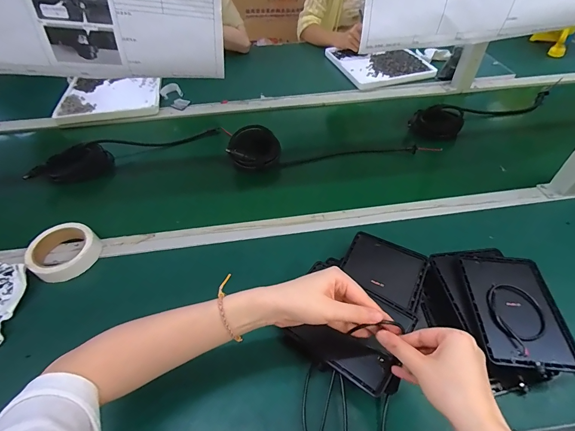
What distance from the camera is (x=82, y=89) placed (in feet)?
3.31

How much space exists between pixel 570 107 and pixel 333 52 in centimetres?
80.8

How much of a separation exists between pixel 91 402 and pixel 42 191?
2.037ft

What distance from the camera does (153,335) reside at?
33.1cm

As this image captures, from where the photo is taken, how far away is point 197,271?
0.57 m

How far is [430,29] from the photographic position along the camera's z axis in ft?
1.35

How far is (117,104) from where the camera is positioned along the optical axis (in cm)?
95.7

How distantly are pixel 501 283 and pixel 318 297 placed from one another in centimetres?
30.5

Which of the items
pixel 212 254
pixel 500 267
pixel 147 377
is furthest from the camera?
pixel 212 254

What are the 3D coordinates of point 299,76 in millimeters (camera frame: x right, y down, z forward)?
(46, -525, 1247)

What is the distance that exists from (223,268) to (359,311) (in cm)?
29.8

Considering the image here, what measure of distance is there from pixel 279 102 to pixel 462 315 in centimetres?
74.1

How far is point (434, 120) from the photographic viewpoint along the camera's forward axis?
0.82 metres

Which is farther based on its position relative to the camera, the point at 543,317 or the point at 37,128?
the point at 37,128

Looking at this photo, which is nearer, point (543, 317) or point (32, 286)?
point (543, 317)

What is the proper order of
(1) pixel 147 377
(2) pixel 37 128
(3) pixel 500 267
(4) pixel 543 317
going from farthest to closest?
(2) pixel 37 128 > (3) pixel 500 267 > (4) pixel 543 317 > (1) pixel 147 377

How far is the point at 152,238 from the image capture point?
0.60 m

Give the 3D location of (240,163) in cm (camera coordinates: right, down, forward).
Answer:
(-10.5, -11.6, 73.9)

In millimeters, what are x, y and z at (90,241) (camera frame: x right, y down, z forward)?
(-336, 44, 563)

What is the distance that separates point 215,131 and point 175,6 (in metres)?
0.47

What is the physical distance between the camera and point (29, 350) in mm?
476

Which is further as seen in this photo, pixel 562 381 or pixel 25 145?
pixel 25 145

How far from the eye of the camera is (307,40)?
1.28 m
